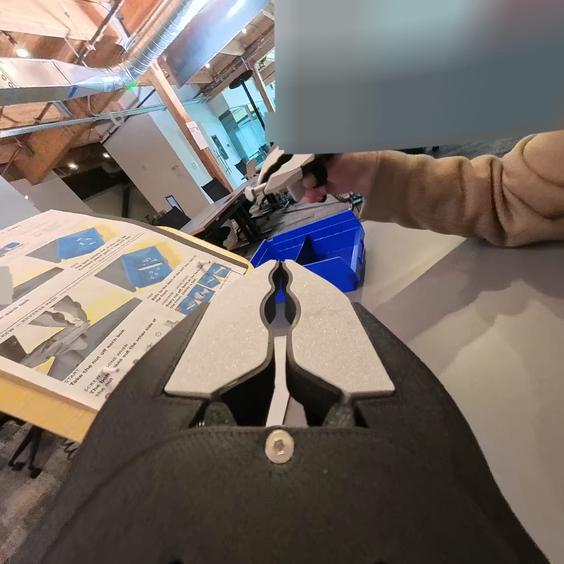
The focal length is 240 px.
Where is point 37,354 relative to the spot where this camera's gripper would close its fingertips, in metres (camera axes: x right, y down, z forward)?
(-0.274, 0.091, 0.122)

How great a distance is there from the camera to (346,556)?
0.04 m

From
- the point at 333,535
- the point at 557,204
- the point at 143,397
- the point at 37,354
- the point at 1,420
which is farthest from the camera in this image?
the point at 1,420

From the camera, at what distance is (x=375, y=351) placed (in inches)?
2.93

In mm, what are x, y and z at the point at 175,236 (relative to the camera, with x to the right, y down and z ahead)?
(-206, -88, 457)

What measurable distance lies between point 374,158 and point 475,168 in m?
0.16

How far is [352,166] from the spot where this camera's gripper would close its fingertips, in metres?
0.30

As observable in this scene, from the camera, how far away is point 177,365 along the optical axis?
70 mm

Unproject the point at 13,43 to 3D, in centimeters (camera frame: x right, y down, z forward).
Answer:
(-316.0, -281.4, 279.0)

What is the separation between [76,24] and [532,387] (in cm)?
489.3

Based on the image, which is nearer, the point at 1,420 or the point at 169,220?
the point at 1,420

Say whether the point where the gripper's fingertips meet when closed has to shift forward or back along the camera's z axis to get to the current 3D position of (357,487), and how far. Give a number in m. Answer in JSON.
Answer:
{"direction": "back", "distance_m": 0.099}

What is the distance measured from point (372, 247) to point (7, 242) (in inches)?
28.30

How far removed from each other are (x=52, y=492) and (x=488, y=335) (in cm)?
259.2

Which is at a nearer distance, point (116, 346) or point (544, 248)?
point (116, 346)

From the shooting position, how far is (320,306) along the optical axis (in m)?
0.09

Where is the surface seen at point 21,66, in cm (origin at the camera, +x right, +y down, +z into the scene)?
(-268.0, -222.3, 243.8)

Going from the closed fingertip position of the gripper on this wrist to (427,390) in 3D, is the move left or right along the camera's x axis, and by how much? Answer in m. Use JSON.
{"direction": "right", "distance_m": 0.039}

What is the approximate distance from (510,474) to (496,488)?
28.1 cm

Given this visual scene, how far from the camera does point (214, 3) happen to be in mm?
3219

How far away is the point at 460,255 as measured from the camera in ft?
1.48

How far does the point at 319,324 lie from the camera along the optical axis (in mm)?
84

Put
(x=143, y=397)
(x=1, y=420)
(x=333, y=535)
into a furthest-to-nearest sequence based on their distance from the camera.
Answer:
1. (x=1, y=420)
2. (x=143, y=397)
3. (x=333, y=535)

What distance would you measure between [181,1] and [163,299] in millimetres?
4202

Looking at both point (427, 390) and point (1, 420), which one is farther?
point (1, 420)

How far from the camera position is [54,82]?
2.66 meters

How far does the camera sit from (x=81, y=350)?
279 mm
